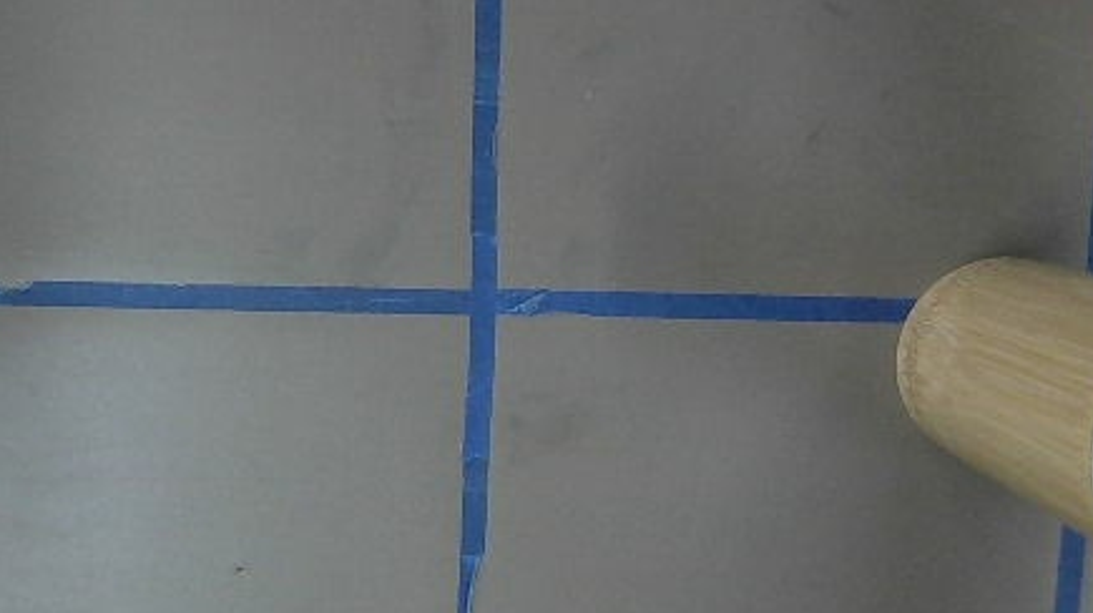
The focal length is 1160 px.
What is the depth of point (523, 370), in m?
0.452
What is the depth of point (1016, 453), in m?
0.366
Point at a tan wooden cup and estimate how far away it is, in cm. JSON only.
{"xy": [1023, 355], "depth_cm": 36.6}
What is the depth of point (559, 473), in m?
0.457
